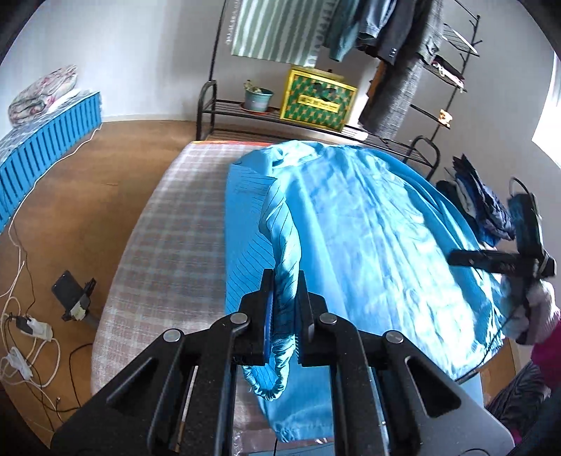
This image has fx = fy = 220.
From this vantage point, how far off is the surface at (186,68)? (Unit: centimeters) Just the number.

117.2

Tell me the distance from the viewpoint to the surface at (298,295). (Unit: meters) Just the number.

0.098

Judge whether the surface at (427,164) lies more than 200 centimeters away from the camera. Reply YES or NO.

NO.

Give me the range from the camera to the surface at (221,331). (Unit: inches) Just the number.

2.8

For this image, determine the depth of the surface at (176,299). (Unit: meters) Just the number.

0.281

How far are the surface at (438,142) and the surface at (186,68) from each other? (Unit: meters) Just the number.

2.125

